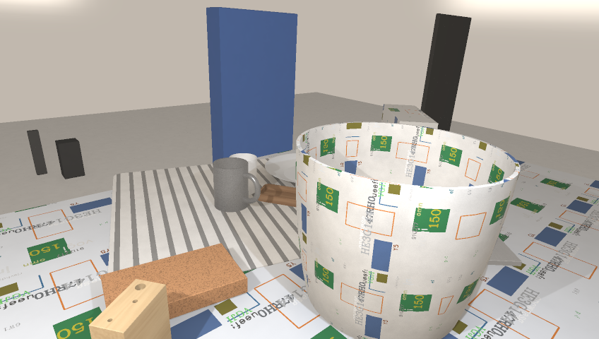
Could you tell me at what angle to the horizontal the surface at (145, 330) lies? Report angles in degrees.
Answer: 90
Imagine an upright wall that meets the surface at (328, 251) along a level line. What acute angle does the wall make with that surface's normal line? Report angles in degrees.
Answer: 84
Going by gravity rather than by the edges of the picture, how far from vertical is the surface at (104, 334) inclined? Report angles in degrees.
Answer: 0
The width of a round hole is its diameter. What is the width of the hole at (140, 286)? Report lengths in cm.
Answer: 1
